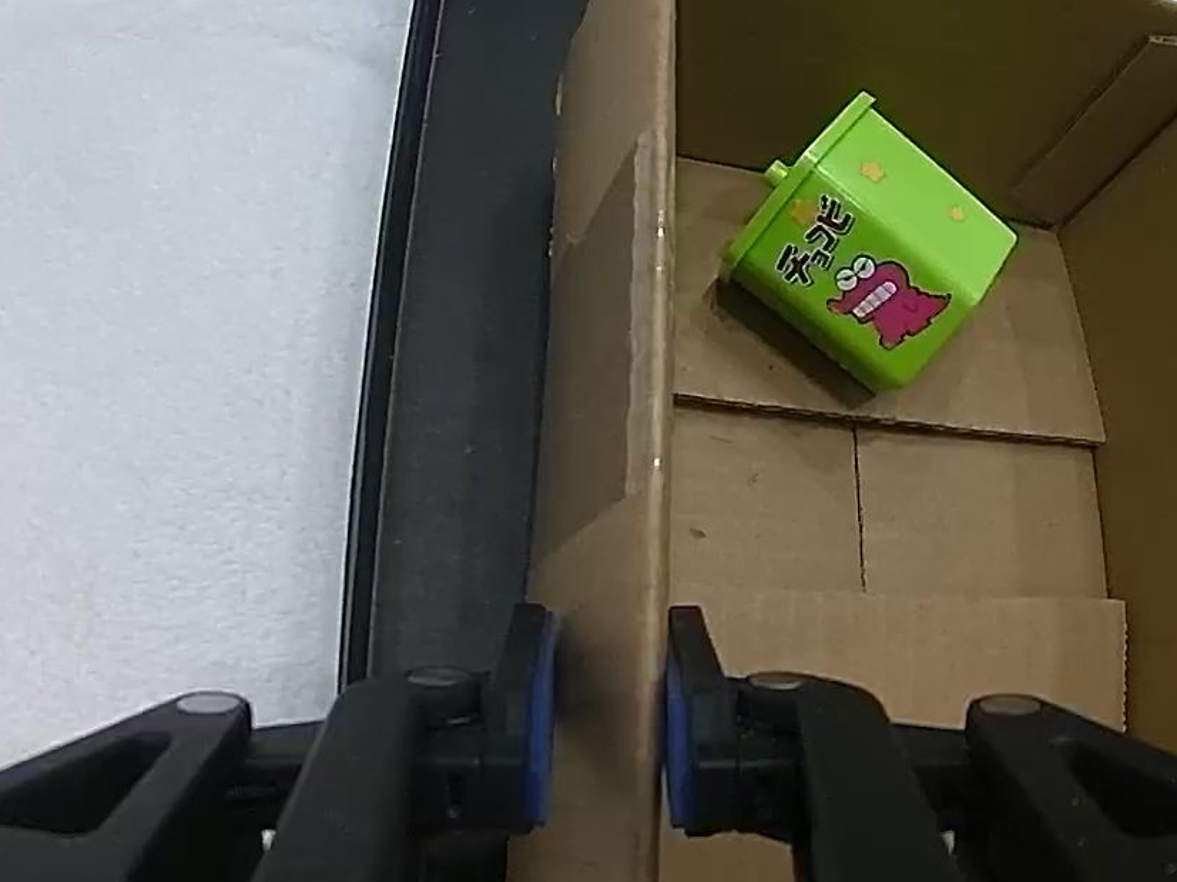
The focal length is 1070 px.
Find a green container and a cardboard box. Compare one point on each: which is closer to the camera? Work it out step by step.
Green container: pixel (871, 247), depth ≈ 21.8 cm
Cardboard box: pixel (1123, 510), depth ≈ 24.3 cm
Compare the depths: 21.8 < 24.3
Closer: green container
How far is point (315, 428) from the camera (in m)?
0.235
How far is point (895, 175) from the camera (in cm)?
21.9
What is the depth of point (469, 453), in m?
0.239
